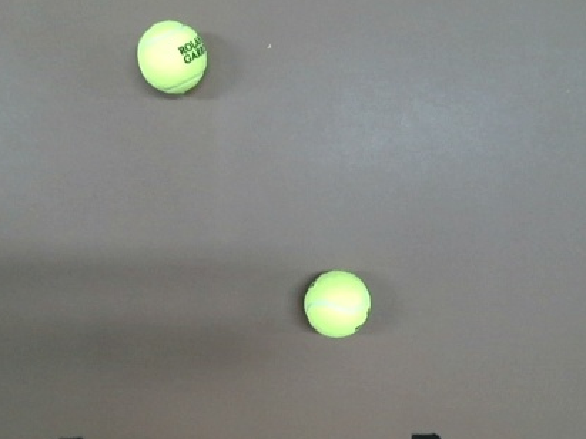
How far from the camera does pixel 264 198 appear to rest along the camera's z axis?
23.52 inches

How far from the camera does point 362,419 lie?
0.611 meters

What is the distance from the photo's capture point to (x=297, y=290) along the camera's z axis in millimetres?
603

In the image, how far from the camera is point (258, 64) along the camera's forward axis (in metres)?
0.588

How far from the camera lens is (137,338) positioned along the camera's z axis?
2.002 ft

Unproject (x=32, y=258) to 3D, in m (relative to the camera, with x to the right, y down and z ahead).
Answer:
(-0.290, 0.044, 0.606)

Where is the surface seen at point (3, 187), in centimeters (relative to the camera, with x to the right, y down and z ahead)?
(-31.9, -3.5, 60.2)

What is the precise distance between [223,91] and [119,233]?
0.191 meters

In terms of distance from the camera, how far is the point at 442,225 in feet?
1.952

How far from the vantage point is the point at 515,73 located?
58.3 cm

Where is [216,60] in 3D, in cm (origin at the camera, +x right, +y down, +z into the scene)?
(-8.2, -16.7, 58.9)

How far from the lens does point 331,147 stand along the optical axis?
592 mm

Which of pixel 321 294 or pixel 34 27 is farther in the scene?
pixel 34 27

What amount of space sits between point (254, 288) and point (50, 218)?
238 millimetres

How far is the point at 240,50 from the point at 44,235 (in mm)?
294

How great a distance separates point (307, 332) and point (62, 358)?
0.917 ft

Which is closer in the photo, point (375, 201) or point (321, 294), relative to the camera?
point (321, 294)

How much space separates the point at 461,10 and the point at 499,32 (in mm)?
46

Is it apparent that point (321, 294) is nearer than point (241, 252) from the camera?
Yes

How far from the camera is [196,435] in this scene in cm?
61.6

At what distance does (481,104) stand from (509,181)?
0.285 feet
